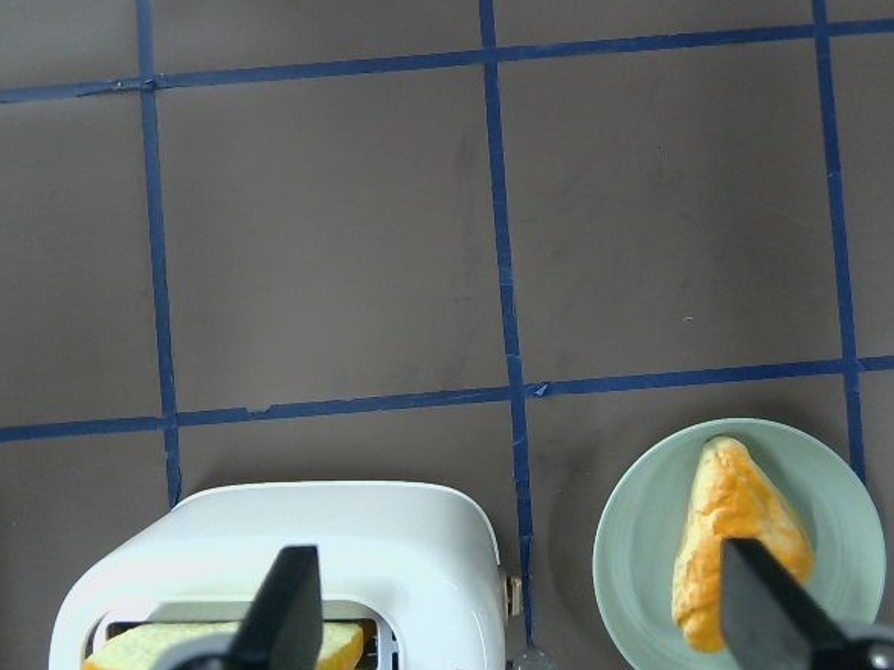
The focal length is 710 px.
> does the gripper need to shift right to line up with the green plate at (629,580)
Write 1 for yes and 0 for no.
1
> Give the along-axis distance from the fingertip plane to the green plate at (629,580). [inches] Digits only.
12.6
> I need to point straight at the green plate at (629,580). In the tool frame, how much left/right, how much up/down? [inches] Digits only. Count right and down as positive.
4.0, 6.5
